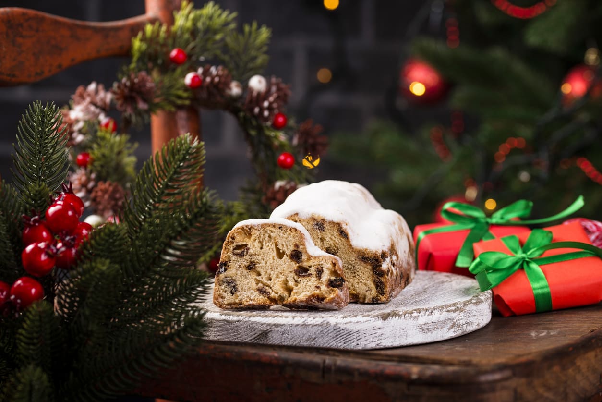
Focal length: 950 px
(1) I want to know how far the pine cone at 268,100 is from the camera. In millimetres, please. A rough figure will do.
Solution: 769 mm
(2) distance from the pine cone at 268,100 to the red ornament ball at 421,82? In millimetres, please. A rough figure will do.
Solution: 520 mm
(3) How wide must the gripper open to fit around the red ornament ball at 421,82? In millimetres, please. A rough figure will do.
Solution: 65 mm
